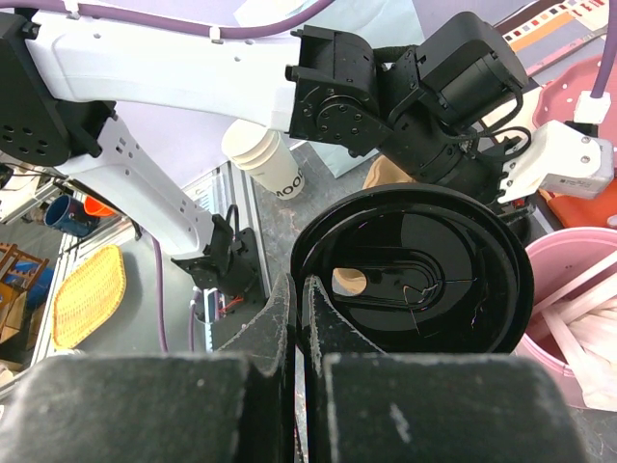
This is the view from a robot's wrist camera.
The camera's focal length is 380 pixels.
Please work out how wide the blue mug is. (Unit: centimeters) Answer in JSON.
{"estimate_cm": 8.3}
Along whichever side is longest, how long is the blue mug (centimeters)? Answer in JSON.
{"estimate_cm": 12.0}
